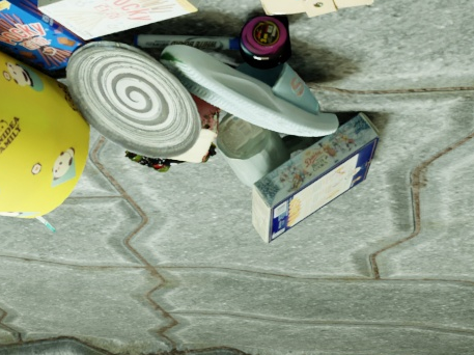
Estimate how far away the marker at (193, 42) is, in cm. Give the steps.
Opposite edges: (134, 41), (239, 43)
Real size across the view ≈ 12.1 cm
Size in pixels = √((239 − 134)² + (43 − 41)²) = 105 px
Focal length ≈ 950 px
Distance from the camera = focal length × real size / size in pixels = 950 × 12.1 / 105 = 109.5 cm
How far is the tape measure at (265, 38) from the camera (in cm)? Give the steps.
Opposite edges: (263, 14), (263, 69)
Real size across the view ≈ 6.0 cm
Size in pixels = 69 − 14 = 55 px
Distance from the camera = focal length × real size / size in pixels = 950 × 6.0 / 55 = 103.6 cm
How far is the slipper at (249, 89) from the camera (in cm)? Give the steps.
Opposite edges: (160, 54), (325, 136)
Real size across the view ≈ 21.7 cm
Size in pixels = √((325 − 160)² + (136 − 54)²) = 184 px
Distance from the camera = focal length × real size / size in pixels = 950 × 21.7 / 184 = 112.0 cm
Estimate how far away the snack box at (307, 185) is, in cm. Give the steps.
Opposite edges: (252, 216), (377, 134)
Real size across the view ≈ 21.0 cm
Size in pixels = √((377 − 252)² + (216 − 134)²) = 149 px
Distance from the camera = focal length × real size / size in pixels = 950 × 21.0 / 149 = 133.9 cm
